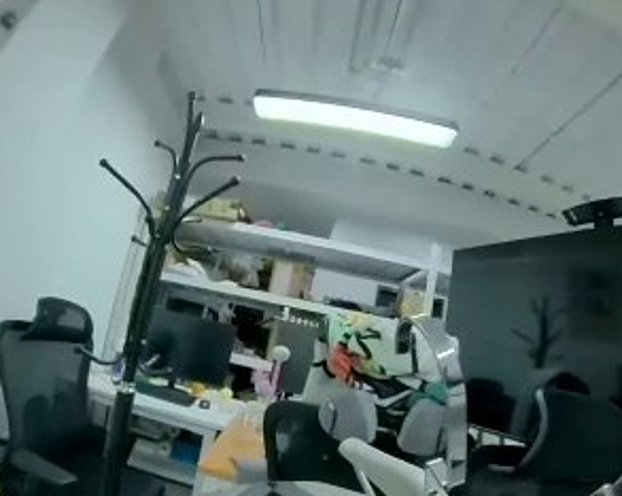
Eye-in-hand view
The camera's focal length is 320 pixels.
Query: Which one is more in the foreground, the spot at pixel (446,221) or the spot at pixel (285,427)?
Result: The spot at pixel (285,427).
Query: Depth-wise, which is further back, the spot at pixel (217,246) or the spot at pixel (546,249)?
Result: The spot at pixel (217,246).
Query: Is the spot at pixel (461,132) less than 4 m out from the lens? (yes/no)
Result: Yes.
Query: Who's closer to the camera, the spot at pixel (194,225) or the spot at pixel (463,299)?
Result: The spot at pixel (463,299).
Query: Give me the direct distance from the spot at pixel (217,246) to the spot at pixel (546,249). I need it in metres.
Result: About 2.38 m.
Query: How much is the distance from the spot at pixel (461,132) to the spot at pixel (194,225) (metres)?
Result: About 2.12 m.
